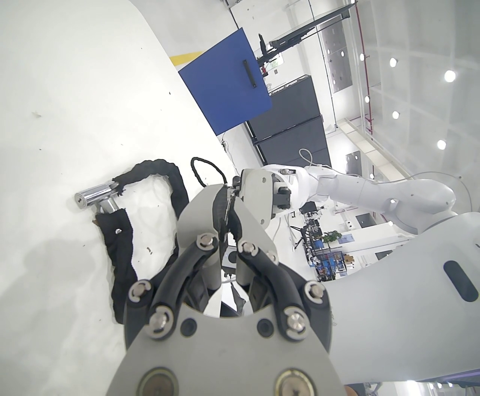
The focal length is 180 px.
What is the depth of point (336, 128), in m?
6.274
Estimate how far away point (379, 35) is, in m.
3.999
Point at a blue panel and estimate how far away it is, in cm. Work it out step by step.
Location: (225, 82)
Opposite edges: (209, 49), (249, 119)
Size in the image = sqrt((249 - 209)**2 + (119 - 49)**2) = 81 px
Physical size ~ 41.0 cm
Depth = focal length * physical size / size in the image = 180 * 41.0 / 81 = 91.1 cm
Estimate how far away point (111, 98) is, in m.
0.283
